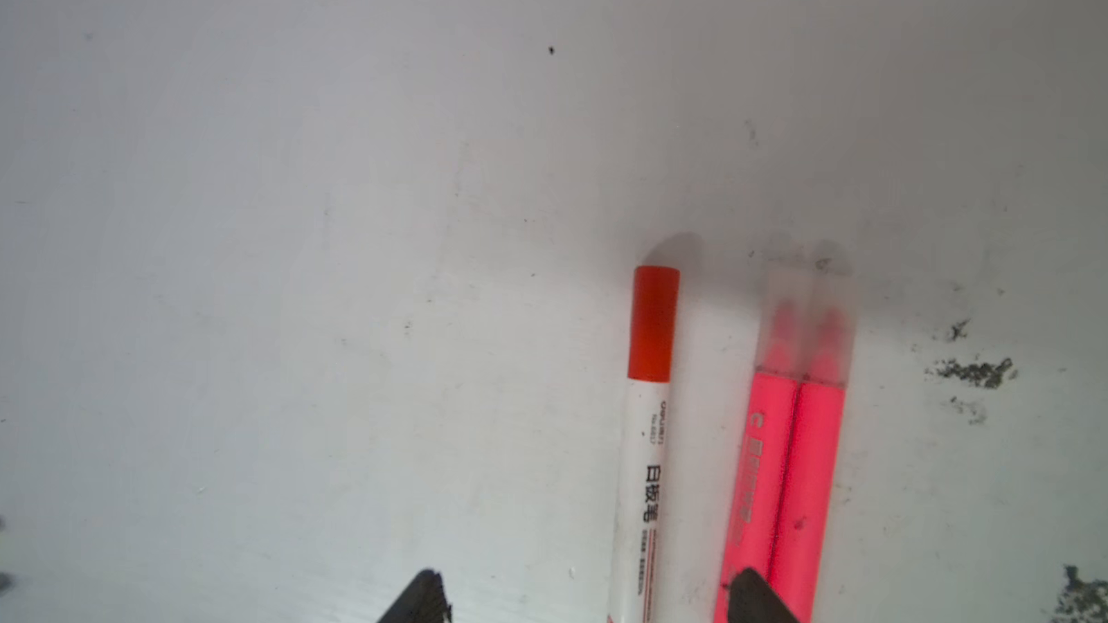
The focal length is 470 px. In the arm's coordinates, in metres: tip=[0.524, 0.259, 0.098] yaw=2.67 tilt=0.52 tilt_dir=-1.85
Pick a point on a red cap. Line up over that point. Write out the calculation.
Red cap: at (657, 279)
Going straight down, the gripper lands at: (608, 476)
Gap right in the image ≈ 0.019 m
Gap up in the image ≈ 0.069 m
Image right, in the arm's axes = (cos(yaw), sin(yaw)) = (cos(2.67), sin(2.67)) = (-0.891, 0.454)
Image up, in the arm's axes = (-sin(yaw), cos(yaw)) = (-0.454, -0.891)
Move = gap right × image right + gap up × image up = 0.019 × (-0.891, 0.454) + 0.069 × (-0.454, -0.891) = (-0.048, -0.053) m
Target = tip + move = (0.524, 0.259) + (-0.048, -0.053) = (0.476, 0.206) m
Length of the move = √((-0.048)² + (-0.053)²) = 0.072 m
Lined up before moving (within 0.02 m)? 0.072 ≥ 0.02, so no
